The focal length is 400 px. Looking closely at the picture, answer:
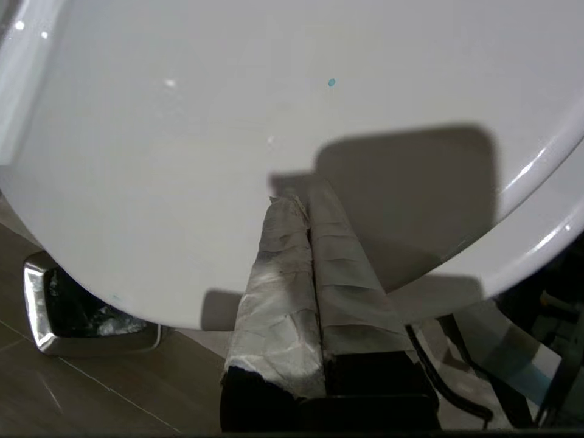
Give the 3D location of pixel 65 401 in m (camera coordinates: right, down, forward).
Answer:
(-0.338, 0.273, 0.559)

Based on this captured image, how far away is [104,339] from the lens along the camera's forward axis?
613mm

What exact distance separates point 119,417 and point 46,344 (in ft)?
0.56

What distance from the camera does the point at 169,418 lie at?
639 millimetres

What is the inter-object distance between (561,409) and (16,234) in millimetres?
1085

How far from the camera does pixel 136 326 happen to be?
2.043 ft

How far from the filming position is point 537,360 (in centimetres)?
58.9

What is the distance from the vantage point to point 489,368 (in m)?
0.61

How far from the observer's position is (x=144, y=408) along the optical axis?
63.3cm

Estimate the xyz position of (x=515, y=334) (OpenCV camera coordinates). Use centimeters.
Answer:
(33.1, 17.2, 59.8)

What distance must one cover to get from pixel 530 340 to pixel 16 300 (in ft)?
2.88

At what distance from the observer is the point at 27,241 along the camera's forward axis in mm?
920

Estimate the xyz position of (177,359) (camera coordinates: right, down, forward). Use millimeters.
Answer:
(-241, 296, 809)

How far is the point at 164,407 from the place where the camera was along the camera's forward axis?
65.8 centimetres

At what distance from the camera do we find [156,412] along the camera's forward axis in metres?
0.64
